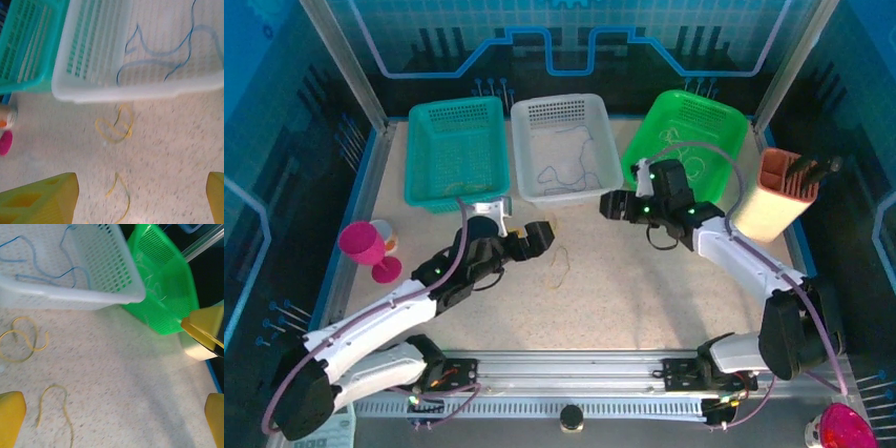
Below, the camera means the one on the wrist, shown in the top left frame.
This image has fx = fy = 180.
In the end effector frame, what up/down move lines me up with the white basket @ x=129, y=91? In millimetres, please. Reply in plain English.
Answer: You need 10 millimeters up.
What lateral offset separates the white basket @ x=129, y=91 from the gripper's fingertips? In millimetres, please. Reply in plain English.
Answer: It comes to 12 millimeters to the left.
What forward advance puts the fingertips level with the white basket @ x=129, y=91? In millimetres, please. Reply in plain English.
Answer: It's 111 millimeters.
